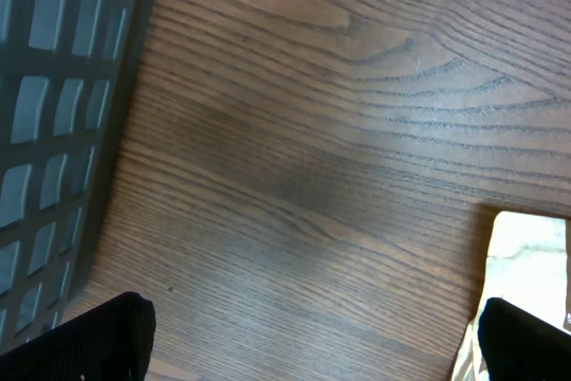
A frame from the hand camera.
Which vertical direction in the frame moves the gripper toward the grey basket at (56,47)? Answer in JSON.
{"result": "up"}
Using the snack bag at (569,266) as the anchor, which vertical direction in the image is the grey basket at (56,47)? Answer up or down. Answer in JSON.
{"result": "up"}
Keeping the grey basket at (56,47) where it is, which way must the snack bag at (569,266) be moved to reach it, right or left? Answer in JSON.
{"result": "left"}
For the snack bag at (569,266) to reach the grey basket at (56,47), which depth direction relative to the camera is needed: farther or closer? Answer in JSON.
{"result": "closer"}
